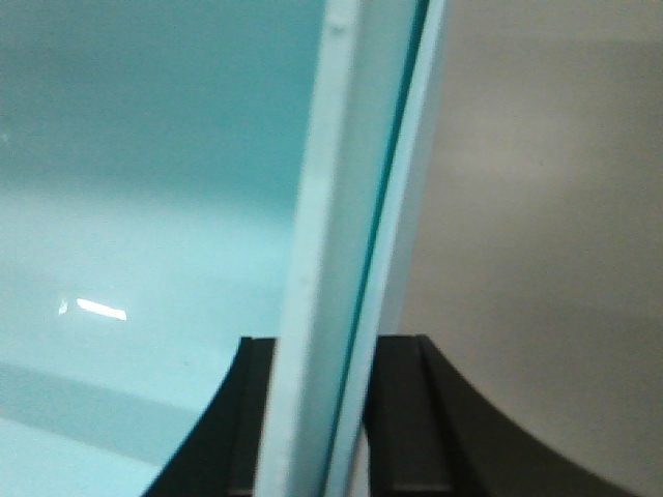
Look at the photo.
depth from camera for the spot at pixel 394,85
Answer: around 105 mm
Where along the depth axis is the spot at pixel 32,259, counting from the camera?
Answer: around 216 mm
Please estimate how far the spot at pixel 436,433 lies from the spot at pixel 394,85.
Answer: around 66 mm
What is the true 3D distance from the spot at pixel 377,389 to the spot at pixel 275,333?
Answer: around 132 mm
